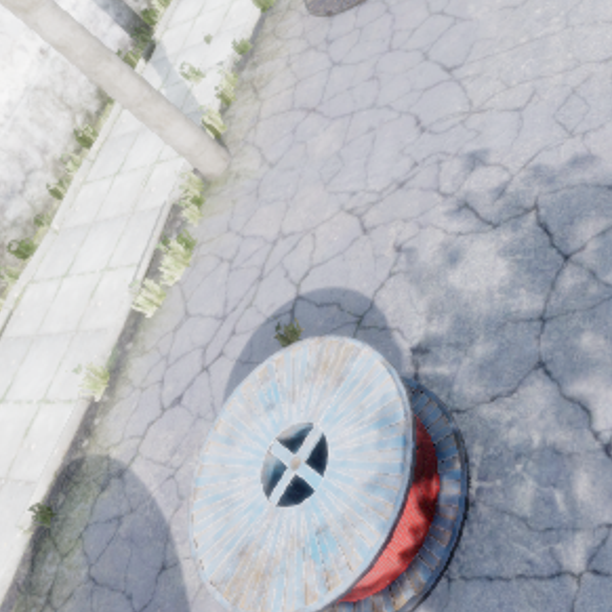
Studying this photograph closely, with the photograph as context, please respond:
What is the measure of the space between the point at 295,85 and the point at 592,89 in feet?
15.7

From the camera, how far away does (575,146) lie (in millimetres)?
6070

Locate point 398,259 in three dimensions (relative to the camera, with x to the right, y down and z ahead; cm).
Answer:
(99, -51, 686)

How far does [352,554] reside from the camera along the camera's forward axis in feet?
15.4

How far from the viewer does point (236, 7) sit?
12.5 meters

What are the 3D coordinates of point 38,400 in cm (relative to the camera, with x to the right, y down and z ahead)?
(-344, 116, 981)

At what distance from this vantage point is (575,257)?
5.55m

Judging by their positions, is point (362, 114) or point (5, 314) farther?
point (5, 314)

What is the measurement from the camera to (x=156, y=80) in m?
13.0

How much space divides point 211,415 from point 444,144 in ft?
12.7

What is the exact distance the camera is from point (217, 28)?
12533mm

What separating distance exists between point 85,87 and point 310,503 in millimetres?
11023

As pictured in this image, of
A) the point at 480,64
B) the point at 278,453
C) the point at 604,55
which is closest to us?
the point at 278,453

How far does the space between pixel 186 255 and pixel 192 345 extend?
145 centimetres

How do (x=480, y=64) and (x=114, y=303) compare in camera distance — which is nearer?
(x=480, y=64)

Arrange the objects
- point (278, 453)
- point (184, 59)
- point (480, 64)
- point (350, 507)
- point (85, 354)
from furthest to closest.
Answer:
point (184, 59) > point (85, 354) > point (480, 64) > point (278, 453) > point (350, 507)

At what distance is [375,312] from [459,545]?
238cm

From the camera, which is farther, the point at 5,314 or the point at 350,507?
the point at 5,314

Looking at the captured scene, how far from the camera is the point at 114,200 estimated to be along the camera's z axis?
11.4m

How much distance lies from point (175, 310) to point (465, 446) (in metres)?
4.61

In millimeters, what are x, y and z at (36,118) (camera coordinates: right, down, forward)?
(-4783, -3493, 12730)

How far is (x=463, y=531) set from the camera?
204 inches

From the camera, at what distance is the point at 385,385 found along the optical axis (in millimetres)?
5124
